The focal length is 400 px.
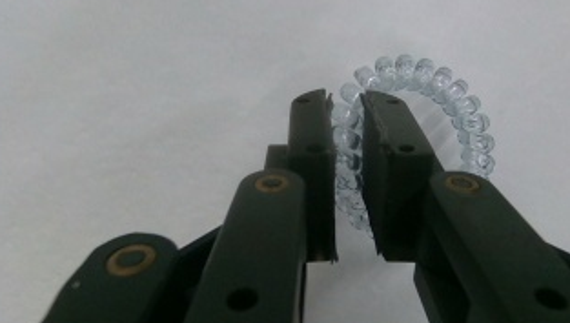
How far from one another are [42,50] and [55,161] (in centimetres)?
3.5

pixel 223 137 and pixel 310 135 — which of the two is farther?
pixel 223 137

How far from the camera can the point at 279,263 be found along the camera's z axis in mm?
62

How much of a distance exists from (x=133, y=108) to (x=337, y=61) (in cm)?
6.8

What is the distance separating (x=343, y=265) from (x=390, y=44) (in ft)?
0.25

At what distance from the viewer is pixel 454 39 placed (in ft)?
0.43

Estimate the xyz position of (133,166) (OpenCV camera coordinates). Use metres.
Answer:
(-0.048, 0.002, 0.132)

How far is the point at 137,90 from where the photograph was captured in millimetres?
132

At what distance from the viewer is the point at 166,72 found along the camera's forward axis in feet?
0.43

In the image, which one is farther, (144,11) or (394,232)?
(144,11)

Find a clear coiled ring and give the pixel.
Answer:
(419, 125)

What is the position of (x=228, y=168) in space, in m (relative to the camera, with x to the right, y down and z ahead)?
(-0.018, 0.002, 0.132)

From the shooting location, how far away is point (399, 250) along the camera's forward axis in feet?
0.29

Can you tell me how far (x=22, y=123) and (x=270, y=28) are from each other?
0.08m

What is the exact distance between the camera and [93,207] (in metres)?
0.13

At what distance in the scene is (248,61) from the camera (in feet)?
0.43

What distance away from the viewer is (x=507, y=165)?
13.1 cm
